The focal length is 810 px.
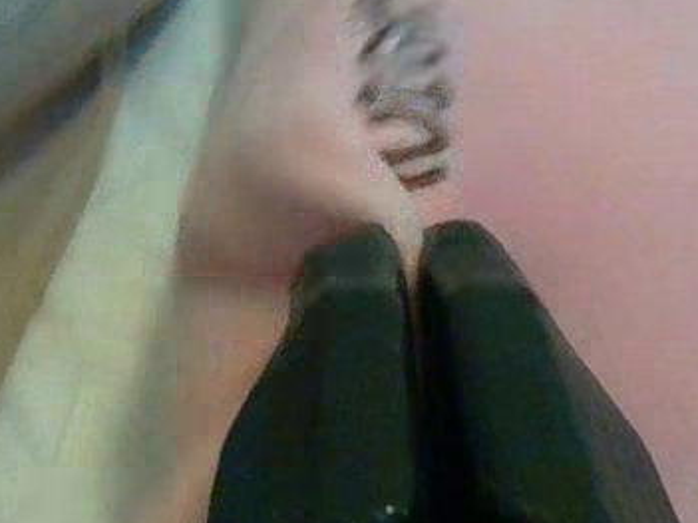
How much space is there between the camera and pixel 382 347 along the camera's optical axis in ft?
0.231

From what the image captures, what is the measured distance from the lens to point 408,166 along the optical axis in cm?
12.4

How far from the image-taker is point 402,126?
127 mm

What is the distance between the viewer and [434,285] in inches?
3.33

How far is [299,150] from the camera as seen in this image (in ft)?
0.370

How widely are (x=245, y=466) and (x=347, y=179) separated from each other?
4.9 cm

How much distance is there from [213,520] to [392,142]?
0.072 m

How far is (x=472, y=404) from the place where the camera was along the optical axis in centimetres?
6.7

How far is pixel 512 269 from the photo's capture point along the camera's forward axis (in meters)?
0.086

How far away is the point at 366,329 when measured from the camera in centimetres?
7.2

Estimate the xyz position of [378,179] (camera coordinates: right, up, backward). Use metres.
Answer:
(0.004, 0.011, -0.106)

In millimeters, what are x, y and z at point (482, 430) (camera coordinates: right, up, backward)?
(10, -13, -65)

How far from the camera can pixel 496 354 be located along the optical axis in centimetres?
7.0

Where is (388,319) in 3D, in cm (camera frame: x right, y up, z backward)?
(0.4, -0.5, -7.4)
